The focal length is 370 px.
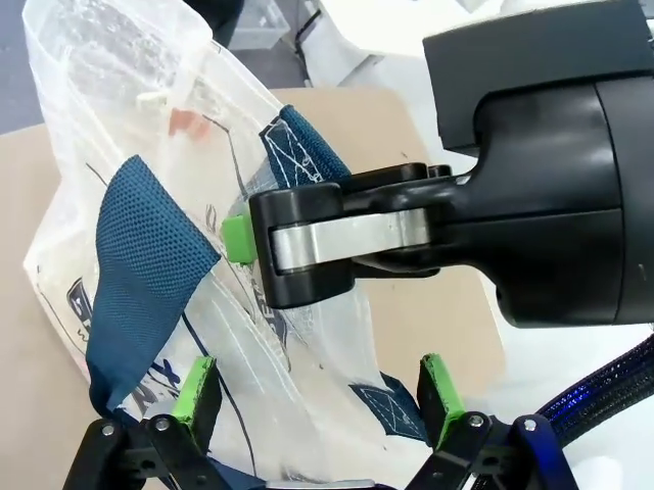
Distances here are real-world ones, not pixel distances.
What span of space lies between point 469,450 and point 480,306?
2.037ft

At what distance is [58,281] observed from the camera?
0.286 meters

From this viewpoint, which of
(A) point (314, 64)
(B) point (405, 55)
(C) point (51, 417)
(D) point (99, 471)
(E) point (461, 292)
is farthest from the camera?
(A) point (314, 64)

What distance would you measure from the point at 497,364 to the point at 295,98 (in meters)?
0.595

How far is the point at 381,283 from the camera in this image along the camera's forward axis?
0.525 m

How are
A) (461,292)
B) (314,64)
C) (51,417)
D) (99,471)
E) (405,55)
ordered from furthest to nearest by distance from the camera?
(314,64)
(405,55)
(461,292)
(51,417)
(99,471)

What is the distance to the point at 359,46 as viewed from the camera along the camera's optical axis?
64.7 centimetres

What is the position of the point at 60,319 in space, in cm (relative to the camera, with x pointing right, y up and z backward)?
(-25.3, -6.6, -28.5)

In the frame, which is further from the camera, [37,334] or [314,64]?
[314,64]

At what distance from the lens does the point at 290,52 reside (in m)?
1.737

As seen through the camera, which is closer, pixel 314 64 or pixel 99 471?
pixel 99 471

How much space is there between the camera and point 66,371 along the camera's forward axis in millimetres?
283

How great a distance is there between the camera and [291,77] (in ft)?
5.576

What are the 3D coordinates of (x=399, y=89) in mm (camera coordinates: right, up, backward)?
(146, 326, -693)

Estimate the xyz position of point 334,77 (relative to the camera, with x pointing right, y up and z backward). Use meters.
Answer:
(0.037, 0.819, -1.624)

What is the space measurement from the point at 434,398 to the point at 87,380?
1.085ft

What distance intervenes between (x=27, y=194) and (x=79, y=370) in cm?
19.1

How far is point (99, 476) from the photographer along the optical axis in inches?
2.60

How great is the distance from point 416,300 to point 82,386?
46.3 centimetres

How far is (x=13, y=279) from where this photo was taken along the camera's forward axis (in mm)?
272

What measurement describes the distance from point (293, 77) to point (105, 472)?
188.5 cm

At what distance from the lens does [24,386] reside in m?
0.252
